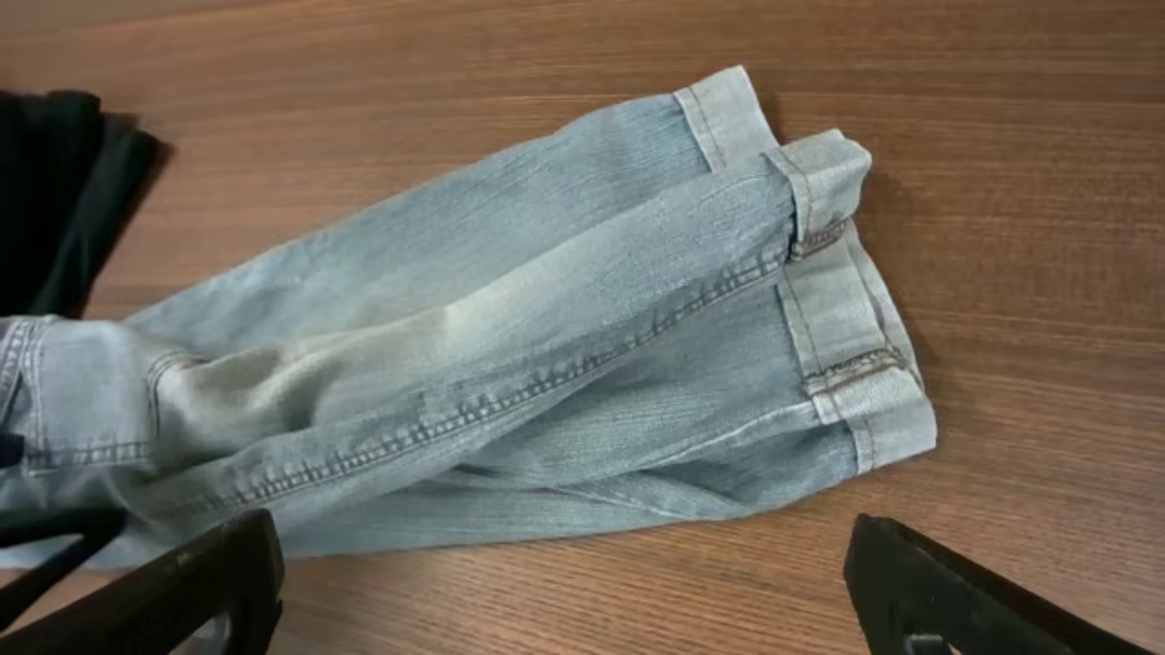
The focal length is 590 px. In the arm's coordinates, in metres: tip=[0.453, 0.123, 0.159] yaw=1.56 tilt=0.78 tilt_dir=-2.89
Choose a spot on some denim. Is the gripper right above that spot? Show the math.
Denim: at (579, 348)
Going straight down, the gripper lands at: (677, 528)
Gap right in the image ~ -0.034 m
Gap up in the image ~ 0.073 m
Image right, in the arm's axes = (cos(yaw), sin(yaw)) = (cos(1.56), sin(1.56)) = (0.011, 1.000)
Image up, in the arm's axes = (-sin(yaw), cos(yaw)) = (-1.000, 0.011)
Move = gap right * image right + gap up * image up = -0.034 * (0.011, 1.000) + 0.073 * (-1.000, 0.011) = (-0.073, -0.033) m
Goal = tip + move = (0.453, 0.123) + (-0.073, -0.033) = (0.380, 0.090) m
Distance to move = sqrt((-0.073)**2 + (-0.033)**2) = 0.080 m
Lined up (within 0.02 m)? 0.080 >= 0.02, so no
